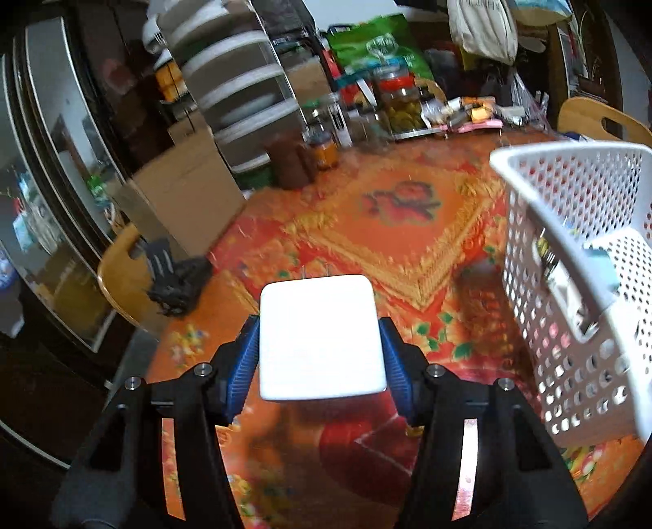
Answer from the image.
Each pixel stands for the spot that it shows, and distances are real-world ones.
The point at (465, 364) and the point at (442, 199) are 26.5 centimeters apart.
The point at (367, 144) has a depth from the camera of 58.7 centimeters.
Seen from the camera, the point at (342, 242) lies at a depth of 36.2 centimeters.
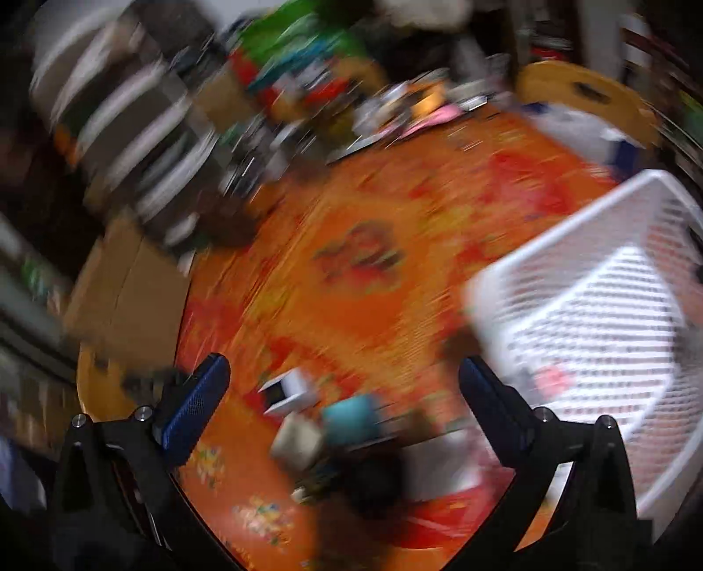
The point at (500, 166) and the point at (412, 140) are 20.4 centimeters apart.
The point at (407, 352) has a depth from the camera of 29.9 centimeters.
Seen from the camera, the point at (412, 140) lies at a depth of 51.7 centimeters.
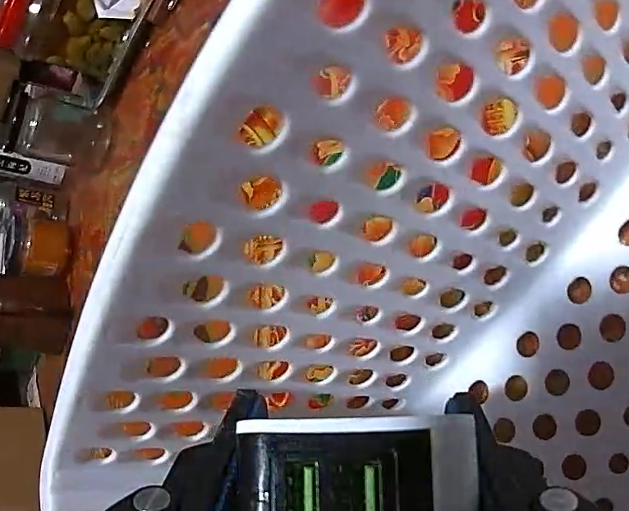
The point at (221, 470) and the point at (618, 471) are 13.5 centimeters apart.
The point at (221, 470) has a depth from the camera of 9.0 centimeters.
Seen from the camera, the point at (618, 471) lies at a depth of 13.8 centimeters.
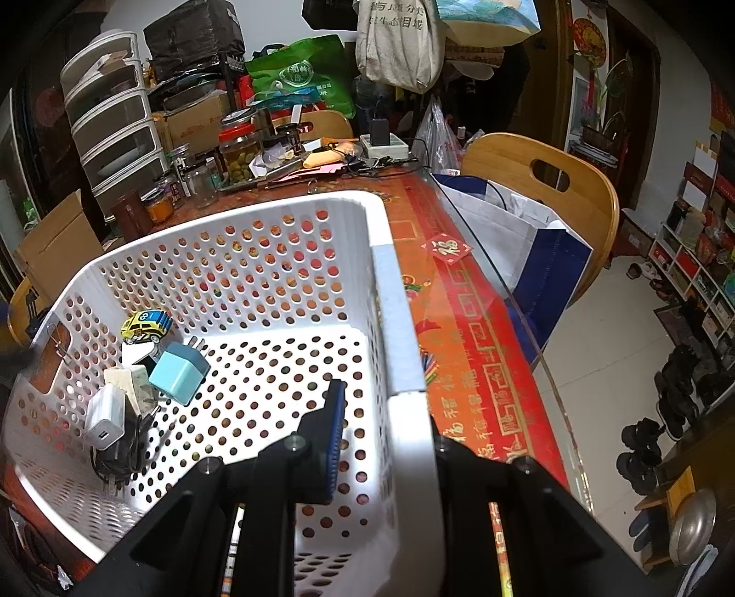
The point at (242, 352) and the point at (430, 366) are 16.4 centimeters apart.
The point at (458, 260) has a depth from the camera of 32.9 centimeters.
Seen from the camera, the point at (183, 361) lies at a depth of 19.2 centimeters.
